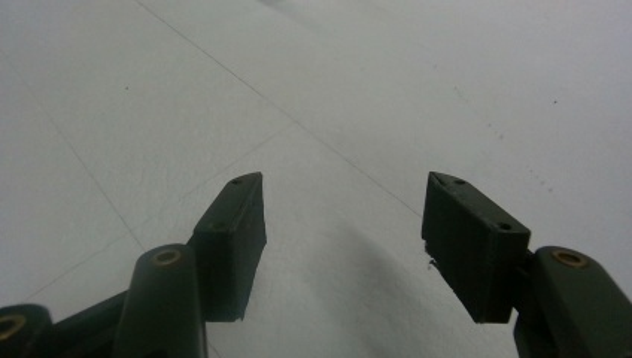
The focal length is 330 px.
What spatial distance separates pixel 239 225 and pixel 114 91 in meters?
0.16

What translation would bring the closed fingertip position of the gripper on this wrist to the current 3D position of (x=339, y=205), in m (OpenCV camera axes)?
(0.002, 0.005, 0.031)

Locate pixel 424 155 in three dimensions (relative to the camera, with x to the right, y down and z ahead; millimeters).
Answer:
(54, -11, 160)

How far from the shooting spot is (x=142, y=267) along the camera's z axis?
0.06 meters

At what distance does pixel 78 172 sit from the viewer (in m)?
0.15

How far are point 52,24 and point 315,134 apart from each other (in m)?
0.21

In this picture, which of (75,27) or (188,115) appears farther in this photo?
(75,27)

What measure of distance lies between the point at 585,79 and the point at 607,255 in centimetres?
12.3

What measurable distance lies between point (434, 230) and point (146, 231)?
11.2cm

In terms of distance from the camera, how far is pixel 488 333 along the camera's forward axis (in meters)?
0.11

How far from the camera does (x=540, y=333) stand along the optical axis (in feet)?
0.20

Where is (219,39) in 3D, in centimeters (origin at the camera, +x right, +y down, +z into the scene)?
(-6.4, -9.3, 21.6)

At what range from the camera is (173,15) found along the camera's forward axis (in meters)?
0.23

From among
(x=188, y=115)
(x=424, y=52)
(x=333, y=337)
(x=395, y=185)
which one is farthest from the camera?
(x=424, y=52)

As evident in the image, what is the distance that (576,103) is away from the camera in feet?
0.61

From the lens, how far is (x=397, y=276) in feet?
0.41

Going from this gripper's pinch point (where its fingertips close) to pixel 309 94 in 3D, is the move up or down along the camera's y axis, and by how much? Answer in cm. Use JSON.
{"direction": "up", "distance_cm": 5.4}

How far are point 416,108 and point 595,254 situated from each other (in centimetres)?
10.4

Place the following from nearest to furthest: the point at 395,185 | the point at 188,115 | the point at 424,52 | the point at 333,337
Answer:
the point at 333,337 → the point at 395,185 → the point at 188,115 → the point at 424,52

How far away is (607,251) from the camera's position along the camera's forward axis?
0.13m

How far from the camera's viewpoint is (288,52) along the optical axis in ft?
0.68

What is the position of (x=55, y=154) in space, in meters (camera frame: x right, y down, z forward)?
(-0.126, -0.012, 0.157)

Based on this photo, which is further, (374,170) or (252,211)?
(374,170)

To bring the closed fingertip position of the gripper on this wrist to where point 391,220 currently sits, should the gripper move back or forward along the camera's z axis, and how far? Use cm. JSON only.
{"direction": "forward", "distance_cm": 2.7}

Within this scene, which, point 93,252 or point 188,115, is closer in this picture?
point 93,252

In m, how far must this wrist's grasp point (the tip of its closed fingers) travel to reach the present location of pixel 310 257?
0.03

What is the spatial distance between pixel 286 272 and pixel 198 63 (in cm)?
14.4
